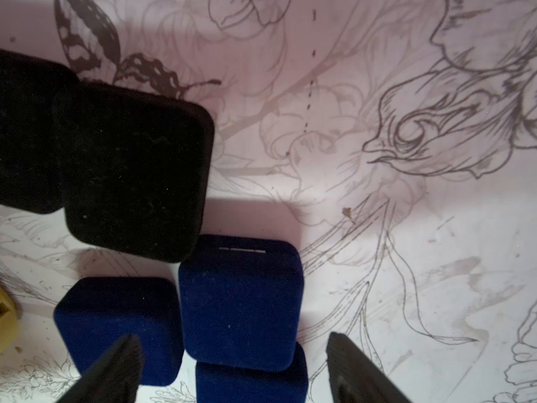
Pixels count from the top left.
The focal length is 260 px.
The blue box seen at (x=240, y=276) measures 0.05 meters across.
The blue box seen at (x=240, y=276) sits 0.11 meters from the camera.
